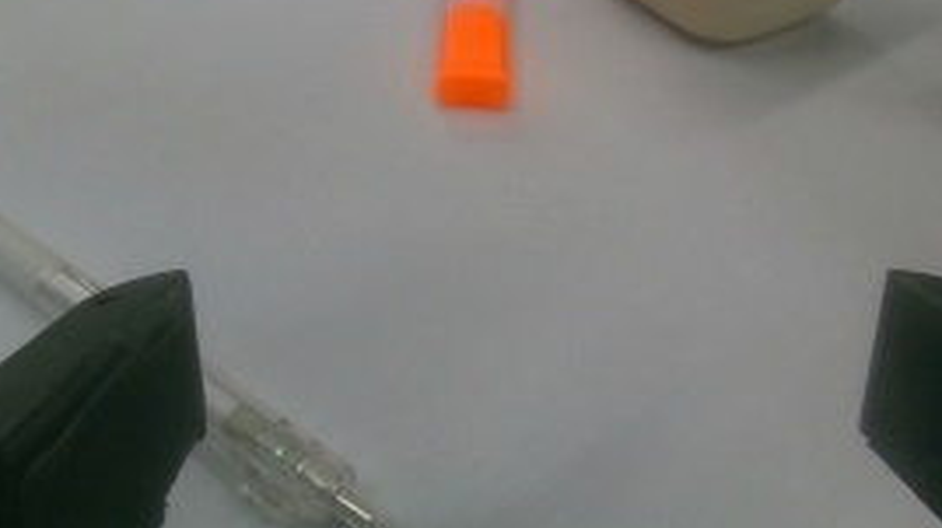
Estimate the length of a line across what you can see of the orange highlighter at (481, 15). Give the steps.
Physical span ≈ 2.0 cm
Edges: (446, 15), (506, 15)
Span in the image = 506 − 446 = 60 px
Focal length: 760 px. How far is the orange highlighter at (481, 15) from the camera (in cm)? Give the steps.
Depth = focal length × physical span ÷ span in the image = 760 × 2.0 ÷ 60 = 25.3 cm
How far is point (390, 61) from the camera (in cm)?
26.1
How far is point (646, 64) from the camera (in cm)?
27.0
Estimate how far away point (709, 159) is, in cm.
23.4
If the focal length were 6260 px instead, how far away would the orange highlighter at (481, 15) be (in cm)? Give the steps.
Depth = focal length × physical span ÷ span in the image = 6260 × 2.0 ÷ 60 = 208.7 cm
